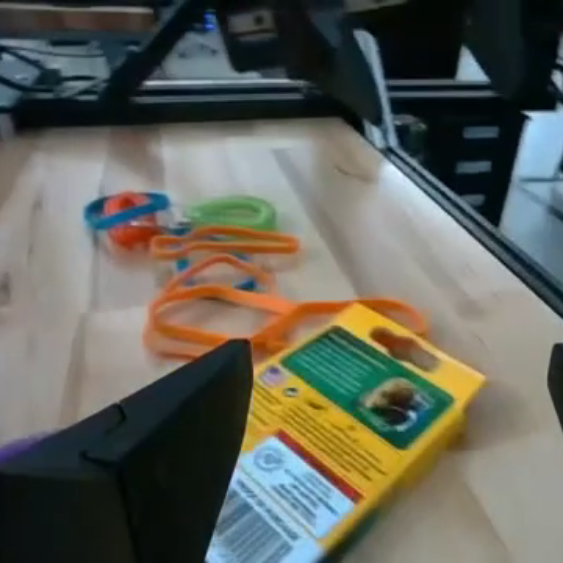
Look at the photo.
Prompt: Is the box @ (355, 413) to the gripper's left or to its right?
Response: Left

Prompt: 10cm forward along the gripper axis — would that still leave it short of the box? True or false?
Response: False

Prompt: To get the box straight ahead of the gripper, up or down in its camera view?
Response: Down

